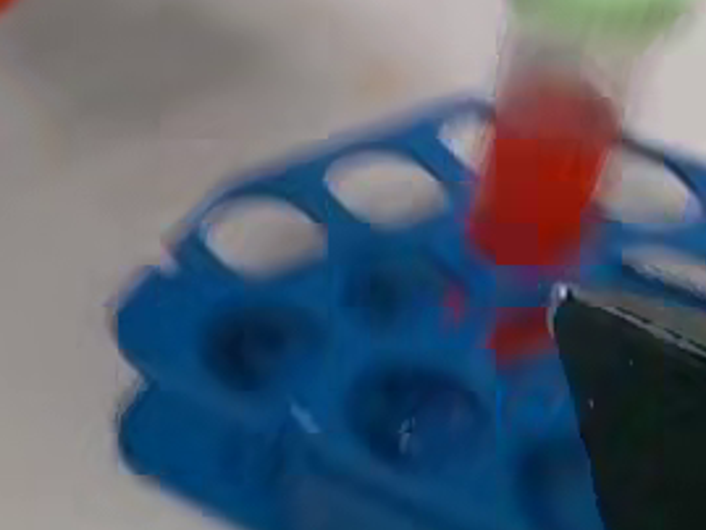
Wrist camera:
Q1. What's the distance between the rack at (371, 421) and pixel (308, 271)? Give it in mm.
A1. 40 millimetres.

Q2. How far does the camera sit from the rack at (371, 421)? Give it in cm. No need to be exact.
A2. 21 centimetres.

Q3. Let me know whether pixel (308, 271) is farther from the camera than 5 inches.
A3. Yes.

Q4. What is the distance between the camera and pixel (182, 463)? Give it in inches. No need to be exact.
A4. 9 inches.

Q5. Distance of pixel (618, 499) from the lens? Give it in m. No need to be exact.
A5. 0.10 metres.

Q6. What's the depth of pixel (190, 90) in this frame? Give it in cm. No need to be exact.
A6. 35 centimetres.

